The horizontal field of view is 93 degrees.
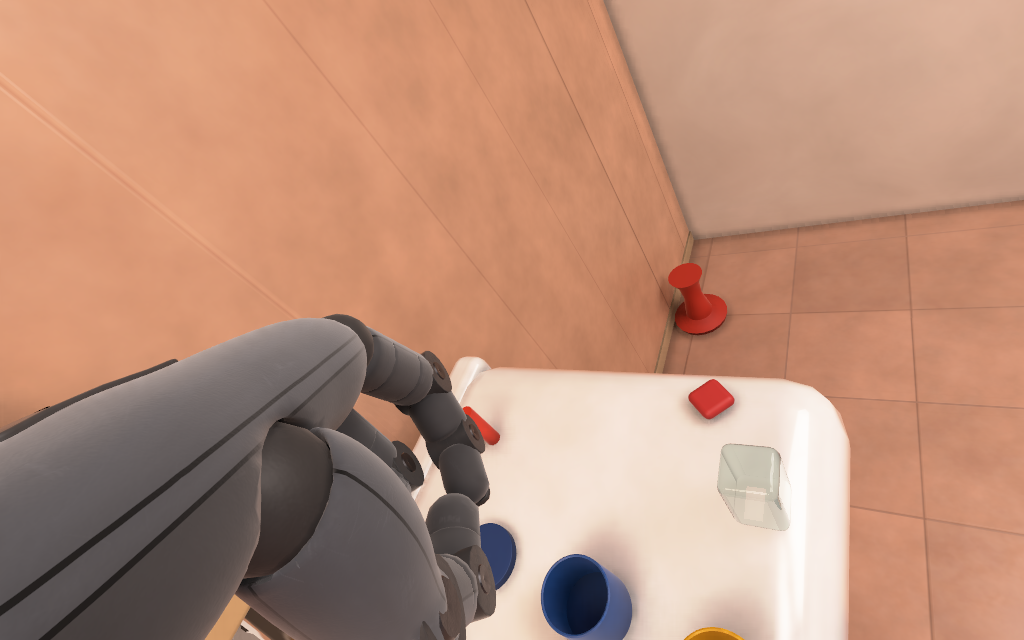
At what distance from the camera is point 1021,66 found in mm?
1195

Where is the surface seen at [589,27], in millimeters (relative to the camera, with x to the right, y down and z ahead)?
(212, -798, 1339)

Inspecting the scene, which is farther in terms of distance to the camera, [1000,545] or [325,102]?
[1000,545]

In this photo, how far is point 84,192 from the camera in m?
0.482

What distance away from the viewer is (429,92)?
85.5 centimetres

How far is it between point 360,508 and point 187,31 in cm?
68.7

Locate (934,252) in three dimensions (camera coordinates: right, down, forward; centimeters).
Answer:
(126.8, -20.3, 147.2)

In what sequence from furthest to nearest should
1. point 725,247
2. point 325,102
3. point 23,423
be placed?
1. point 725,247
2. point 325,102
3. point 23,423

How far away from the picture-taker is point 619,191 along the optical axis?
57.70 inches

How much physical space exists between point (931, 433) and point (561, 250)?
1006 millimetres

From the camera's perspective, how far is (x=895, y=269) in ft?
4.921

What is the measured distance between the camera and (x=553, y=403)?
25.40 inches

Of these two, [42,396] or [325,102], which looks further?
[325,102]

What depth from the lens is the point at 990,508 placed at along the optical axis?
1.059 metres

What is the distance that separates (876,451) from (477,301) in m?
1.085

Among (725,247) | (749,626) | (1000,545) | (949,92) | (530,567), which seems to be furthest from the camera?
(725,247)

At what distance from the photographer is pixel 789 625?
0.392 metres

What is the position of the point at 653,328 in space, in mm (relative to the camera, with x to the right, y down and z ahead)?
(477, 29, 1653)

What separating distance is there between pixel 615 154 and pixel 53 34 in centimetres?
125.1

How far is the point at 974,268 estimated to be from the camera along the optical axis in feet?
4.545

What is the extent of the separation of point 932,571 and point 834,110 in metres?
1.207

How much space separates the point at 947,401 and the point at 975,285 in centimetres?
38.3

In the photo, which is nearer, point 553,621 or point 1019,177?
point 553,621
